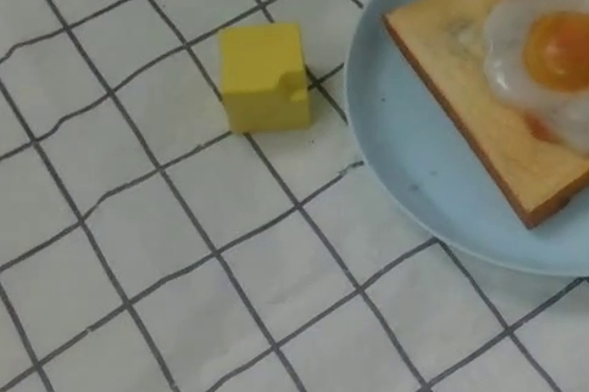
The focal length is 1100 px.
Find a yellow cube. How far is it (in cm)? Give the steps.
Position in the image: (261, 48)
Edges: (259, 26), (268, 130)
Size in the image = √((268 − 259)² + (130 − 26)²) = 104 px
Actual size ≈ 4.6 cm
Depth = focal length × actual size / size in the image = 1100 × 4.6 / 104 = 48.7 cm
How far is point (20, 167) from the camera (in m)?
0.484
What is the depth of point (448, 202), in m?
0.469
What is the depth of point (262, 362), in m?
0.433
